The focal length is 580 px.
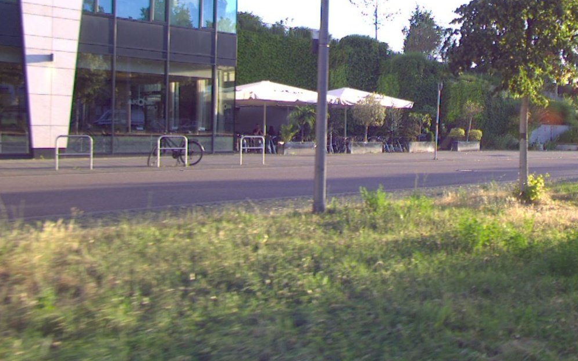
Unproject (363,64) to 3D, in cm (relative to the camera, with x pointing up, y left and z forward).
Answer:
(745, -497, 3771)

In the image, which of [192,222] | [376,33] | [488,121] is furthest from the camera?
[376,33]

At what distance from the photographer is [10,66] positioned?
2176 cm

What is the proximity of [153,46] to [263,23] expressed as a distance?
18.0 metres

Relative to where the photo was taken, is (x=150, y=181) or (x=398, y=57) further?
(x=398, y=57)

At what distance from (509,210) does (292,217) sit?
143 inches

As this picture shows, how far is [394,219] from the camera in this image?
24.4 feet

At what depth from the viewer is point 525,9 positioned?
9230 mm

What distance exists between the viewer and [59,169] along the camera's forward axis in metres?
14.8

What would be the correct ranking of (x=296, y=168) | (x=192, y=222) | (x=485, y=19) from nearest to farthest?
(x=192, y=222) → (x=485, y=19) → (x=296, y=168)

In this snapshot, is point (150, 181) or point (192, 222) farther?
point (150, 181)

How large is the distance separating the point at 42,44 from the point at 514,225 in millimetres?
15046

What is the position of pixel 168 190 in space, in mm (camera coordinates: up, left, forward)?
(-176, 2390, 11769)

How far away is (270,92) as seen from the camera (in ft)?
78.9

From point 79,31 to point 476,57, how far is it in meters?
13.4

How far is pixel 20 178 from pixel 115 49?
6.95 m

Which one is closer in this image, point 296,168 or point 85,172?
point 85,172

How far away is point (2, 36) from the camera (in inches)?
669

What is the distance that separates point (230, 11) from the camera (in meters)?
38.1

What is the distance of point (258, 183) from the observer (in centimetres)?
1343

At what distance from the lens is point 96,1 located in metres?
18.4

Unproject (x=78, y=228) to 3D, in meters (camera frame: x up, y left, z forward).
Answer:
(-0.58, 2.68, 7.66)

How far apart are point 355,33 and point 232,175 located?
29.4 m
